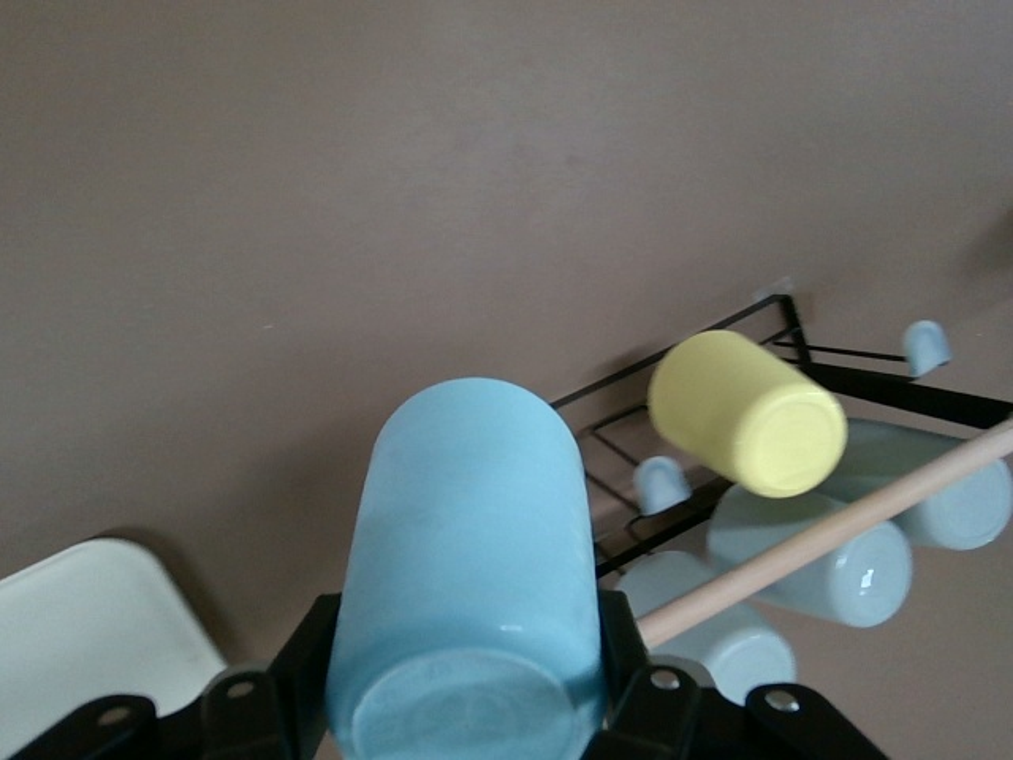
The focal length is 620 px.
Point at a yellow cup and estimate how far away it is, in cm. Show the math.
Position in the image: (736, 407)
Edges: (662, 359), (831, 469)
Span in pixels = sqrt((831 - 662)^2 + (469 - 359)^2) = 202 px
Actual span ≈ 10.0 cm
Distance from the camera = focal length * actual span / span in pixels = 620 * 10.0 / 202 = 30.7 cm
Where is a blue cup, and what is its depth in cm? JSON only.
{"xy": [466, 656], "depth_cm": 11.1}
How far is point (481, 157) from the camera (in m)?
0.39
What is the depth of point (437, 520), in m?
0.13
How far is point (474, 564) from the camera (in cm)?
12.3
